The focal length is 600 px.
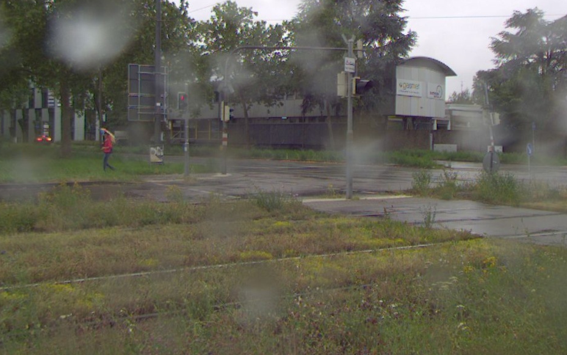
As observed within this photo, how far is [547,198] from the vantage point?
45.2ft

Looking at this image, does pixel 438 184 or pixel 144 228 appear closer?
pixel 144 228

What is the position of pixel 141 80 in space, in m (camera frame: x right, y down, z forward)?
(-6.89, -4.50, 28.73)

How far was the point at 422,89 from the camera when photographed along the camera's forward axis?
61.4 meters

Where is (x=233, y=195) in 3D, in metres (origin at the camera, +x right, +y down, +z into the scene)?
(-0.97, 0.32, 11.78)

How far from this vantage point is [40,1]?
3147cm

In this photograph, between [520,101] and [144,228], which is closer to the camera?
[144,228]

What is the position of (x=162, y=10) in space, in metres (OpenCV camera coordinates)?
(-6.77, -8.95, 32.95)

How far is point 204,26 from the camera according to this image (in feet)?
186

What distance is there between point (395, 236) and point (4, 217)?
592 centimetres

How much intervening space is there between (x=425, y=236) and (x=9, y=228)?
605cm

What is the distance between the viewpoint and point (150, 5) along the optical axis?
34.5 metres

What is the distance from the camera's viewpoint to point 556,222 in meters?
10.4

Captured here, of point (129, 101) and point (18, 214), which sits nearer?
point (18, 214)

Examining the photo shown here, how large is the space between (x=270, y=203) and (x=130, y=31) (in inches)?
898

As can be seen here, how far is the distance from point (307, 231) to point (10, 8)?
2908 centimetres

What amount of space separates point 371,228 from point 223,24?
54.6m

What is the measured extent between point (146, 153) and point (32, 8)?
381 inches

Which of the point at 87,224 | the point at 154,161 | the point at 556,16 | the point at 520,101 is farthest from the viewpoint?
the point at 556,16

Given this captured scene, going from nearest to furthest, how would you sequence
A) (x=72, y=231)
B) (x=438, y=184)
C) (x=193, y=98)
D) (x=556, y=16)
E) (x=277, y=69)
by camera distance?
(x=72, y=231), (x=438, y=184), (x=277, y=69), (x=193, y=98), (x=556, y=16)

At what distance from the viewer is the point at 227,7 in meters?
55.6

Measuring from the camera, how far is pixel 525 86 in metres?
49.7

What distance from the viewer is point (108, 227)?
8845 millimetres
